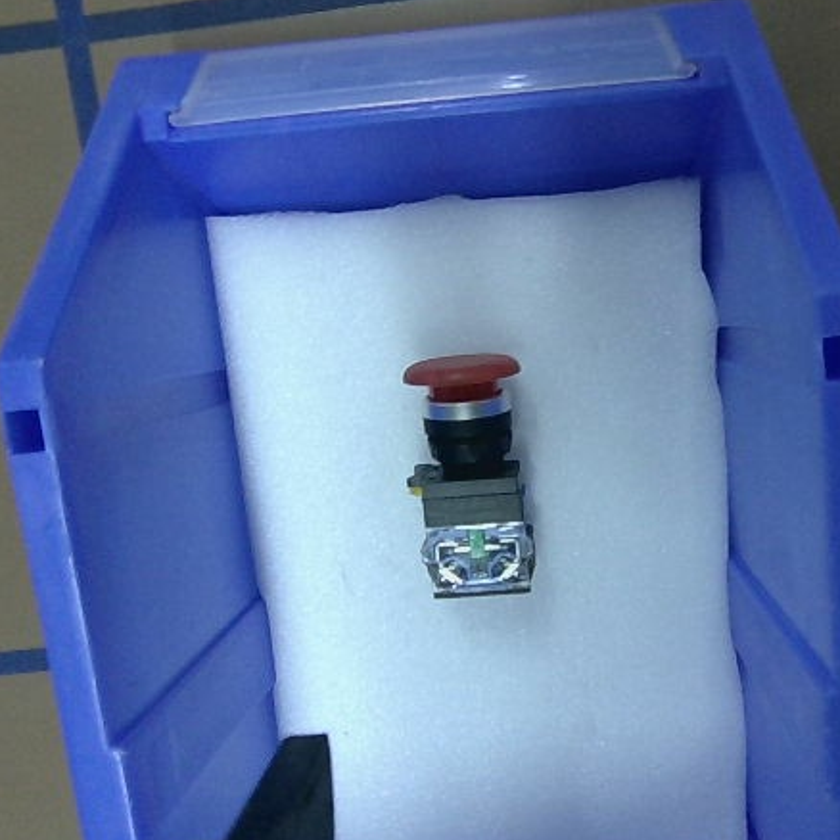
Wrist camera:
The left/right gap between the gripper fingers and the red-capped button seen at (472, 470) measures 35 mm left.
To line the gripper up with the red-capped button seen at (472, 470) in its own frame, it must move 31 mm up.
The red-capped button seen at (472, 470) has a depth from the camera of 282 mm.
